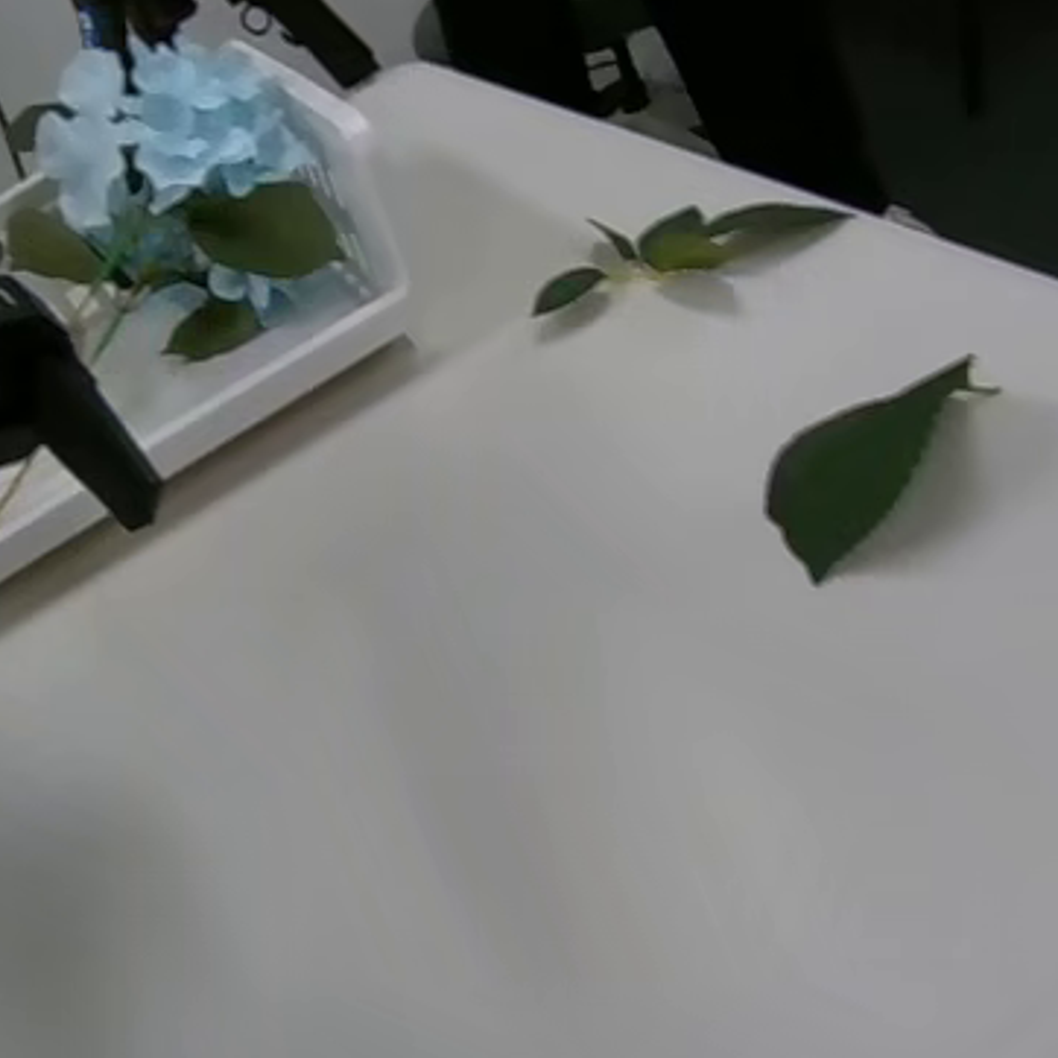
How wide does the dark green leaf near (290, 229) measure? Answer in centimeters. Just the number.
4.8
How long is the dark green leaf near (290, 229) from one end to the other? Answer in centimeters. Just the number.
7.4
